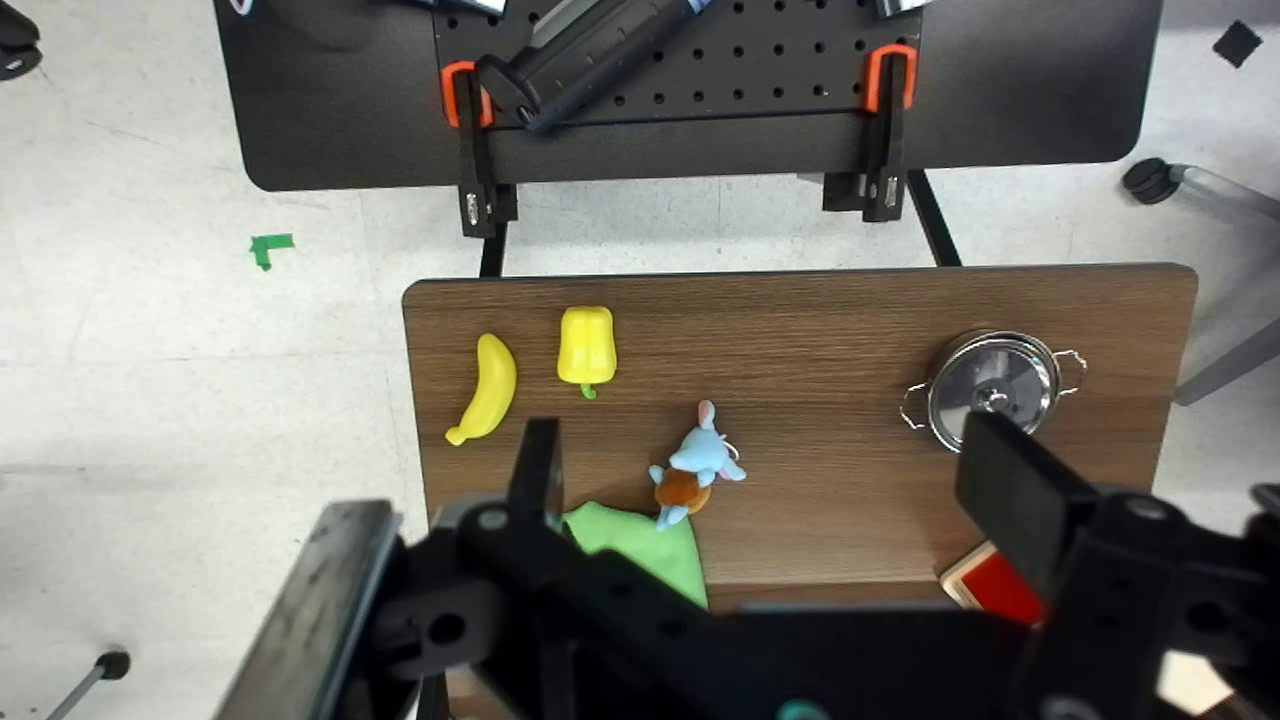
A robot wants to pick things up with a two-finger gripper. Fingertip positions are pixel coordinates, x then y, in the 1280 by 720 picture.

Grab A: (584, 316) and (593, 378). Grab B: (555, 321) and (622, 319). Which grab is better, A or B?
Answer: B

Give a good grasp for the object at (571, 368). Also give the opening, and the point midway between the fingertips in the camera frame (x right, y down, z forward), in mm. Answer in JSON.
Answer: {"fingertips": [[548, 337], [628, 338]], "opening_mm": 62, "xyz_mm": [-40, -17, 566]}

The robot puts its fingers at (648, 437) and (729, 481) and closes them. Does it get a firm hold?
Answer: Yes

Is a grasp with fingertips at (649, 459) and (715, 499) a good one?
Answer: Yes

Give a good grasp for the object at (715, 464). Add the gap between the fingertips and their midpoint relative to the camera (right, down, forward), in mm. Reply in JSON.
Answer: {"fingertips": [[632, 475], [726, 494]], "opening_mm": 82, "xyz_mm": [33, 105, 620]}

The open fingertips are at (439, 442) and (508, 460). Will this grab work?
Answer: No

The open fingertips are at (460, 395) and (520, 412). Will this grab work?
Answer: Yes

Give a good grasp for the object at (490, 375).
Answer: [[464, 385], [524, 407]]

